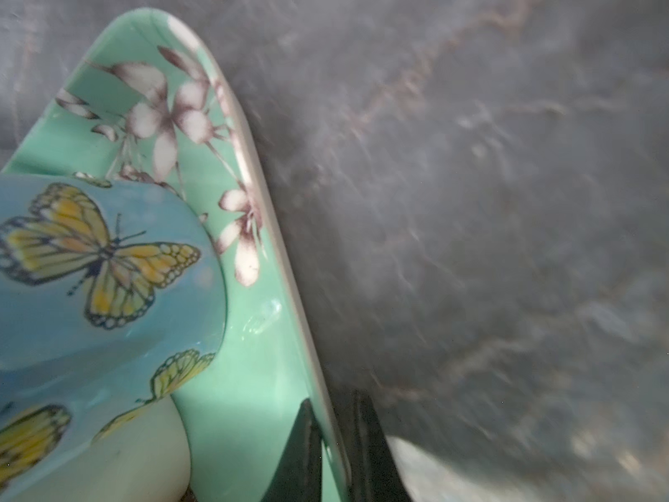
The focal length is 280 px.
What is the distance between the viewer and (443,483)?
0.290ft

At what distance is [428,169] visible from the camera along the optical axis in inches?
2.98

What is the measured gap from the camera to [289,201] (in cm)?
9.7

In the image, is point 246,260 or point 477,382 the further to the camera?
point 246,260

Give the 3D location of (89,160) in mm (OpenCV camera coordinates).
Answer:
(-113, -39, 130)

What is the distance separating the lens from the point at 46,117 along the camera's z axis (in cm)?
11.7

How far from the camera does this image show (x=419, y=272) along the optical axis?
0.266ft

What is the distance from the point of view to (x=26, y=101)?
16.5 cm

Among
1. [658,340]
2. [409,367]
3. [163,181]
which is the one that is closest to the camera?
[658,340]

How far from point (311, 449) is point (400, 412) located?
3.5 centimetres

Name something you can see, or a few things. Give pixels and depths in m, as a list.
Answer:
- blue butterfly mug (73, 269): 0.069 m

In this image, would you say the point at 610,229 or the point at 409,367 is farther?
the point at 409,367

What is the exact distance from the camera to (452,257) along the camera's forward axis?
7.6 cm

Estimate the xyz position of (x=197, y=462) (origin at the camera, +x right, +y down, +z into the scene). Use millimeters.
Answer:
(-61, 88, 125)

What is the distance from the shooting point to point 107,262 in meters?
0.076

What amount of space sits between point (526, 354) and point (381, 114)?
7.1cm

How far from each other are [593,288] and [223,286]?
0.110 m

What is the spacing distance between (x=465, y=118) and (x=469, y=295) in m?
0.043
